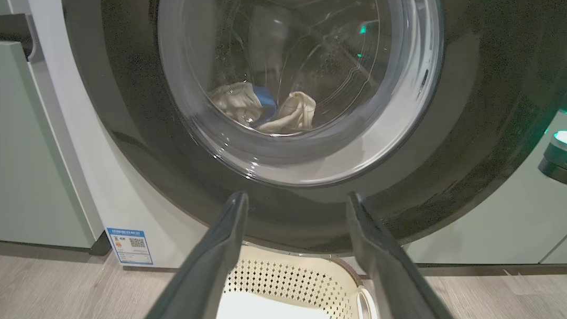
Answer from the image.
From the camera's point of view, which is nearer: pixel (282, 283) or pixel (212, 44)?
Pixel (212, 44)
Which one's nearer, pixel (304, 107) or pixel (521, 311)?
Pixel (304, 107)
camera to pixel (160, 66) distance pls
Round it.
31 centimeters
